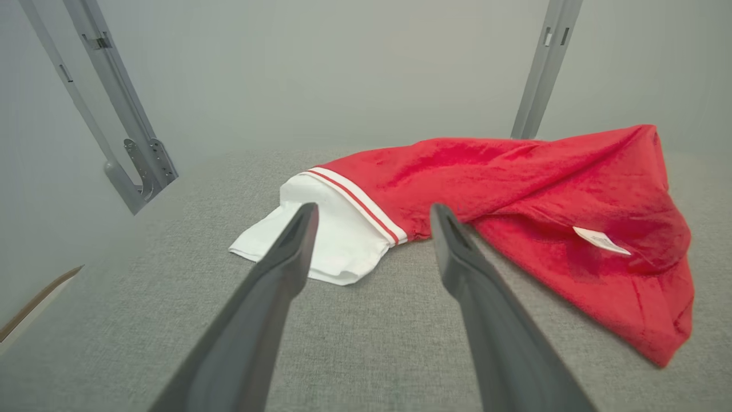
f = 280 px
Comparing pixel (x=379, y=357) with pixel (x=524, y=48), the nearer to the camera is pixel (x=379, y=357).
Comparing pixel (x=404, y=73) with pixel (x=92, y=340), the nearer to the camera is pixel (x=92, y=340).
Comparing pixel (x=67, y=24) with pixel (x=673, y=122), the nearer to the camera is pixel (x=67, y=24).
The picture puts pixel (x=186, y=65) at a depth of 65.9 cm.
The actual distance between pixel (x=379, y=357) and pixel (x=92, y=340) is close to 21.4 cm.
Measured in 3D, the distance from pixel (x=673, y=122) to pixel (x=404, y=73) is 71.3 cm.
